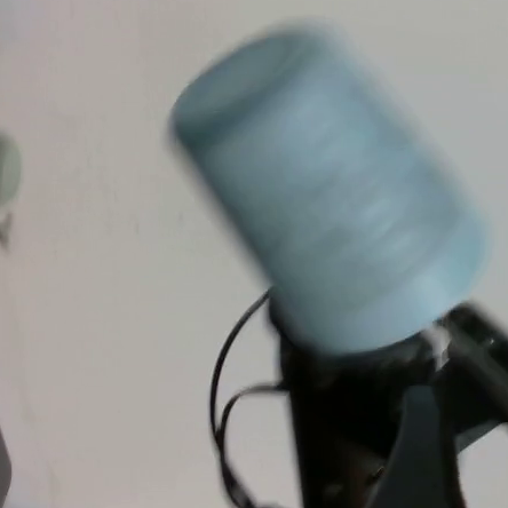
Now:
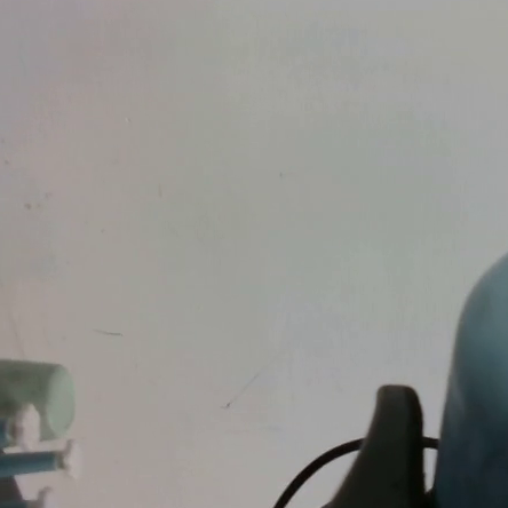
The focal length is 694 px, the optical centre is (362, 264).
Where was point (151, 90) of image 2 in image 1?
out of view
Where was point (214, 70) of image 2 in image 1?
out of view
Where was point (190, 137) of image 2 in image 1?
out of view
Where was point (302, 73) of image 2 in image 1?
out of view
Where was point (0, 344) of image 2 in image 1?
out of view
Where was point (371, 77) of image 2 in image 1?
out of view
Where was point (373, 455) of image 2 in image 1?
on the gripper
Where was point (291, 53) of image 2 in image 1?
out of view
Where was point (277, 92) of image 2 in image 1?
out of view
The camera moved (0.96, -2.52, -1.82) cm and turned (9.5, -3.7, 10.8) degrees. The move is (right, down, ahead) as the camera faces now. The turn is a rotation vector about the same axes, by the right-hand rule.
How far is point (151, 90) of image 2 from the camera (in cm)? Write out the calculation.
Same point in image 1: out of view, so can't triangulate
Estimated depth ≈ 49.7 cm
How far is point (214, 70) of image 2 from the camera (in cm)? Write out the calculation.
Same point in image 1: out of view, so can't triangulate
Estimated depth ≈ 49.3 cm
